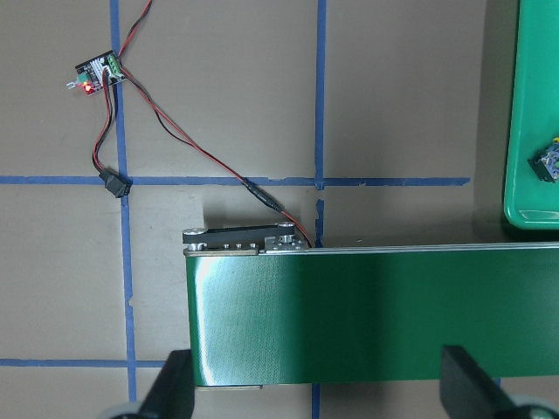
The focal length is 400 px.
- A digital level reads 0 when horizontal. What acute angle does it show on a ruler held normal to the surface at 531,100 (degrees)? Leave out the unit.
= 88
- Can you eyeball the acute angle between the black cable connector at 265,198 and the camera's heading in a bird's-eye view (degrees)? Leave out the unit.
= 53
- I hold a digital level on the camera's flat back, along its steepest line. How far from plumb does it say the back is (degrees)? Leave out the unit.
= 82
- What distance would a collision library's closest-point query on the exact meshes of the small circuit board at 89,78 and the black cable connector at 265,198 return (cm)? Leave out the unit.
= 18
